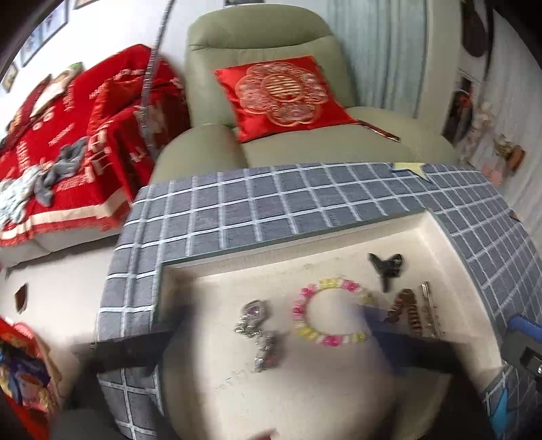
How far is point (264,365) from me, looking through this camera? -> 5.3 in
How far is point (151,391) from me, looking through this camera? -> 4.5 in
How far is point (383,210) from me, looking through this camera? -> 9.5 in
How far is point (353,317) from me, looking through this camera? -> 6.2 in
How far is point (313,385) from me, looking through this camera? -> 4.9 in
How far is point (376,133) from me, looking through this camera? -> 22.2 in
